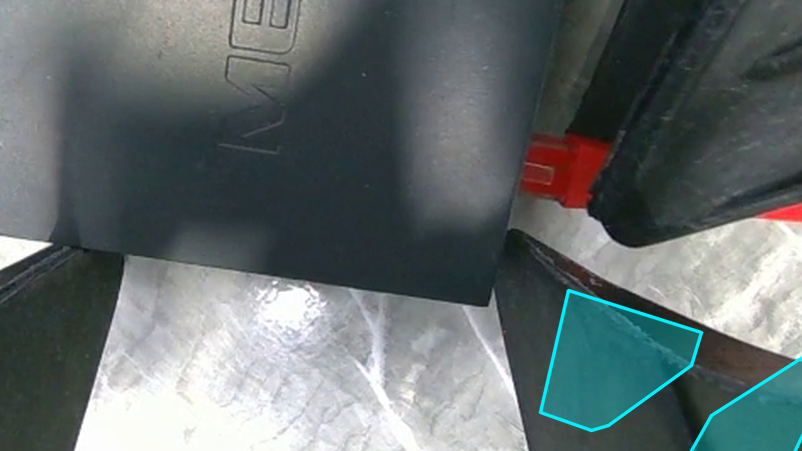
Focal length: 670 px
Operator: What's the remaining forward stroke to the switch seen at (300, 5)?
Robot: ~0.010 meters.
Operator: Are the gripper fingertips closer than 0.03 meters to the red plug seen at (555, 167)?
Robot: Nope.
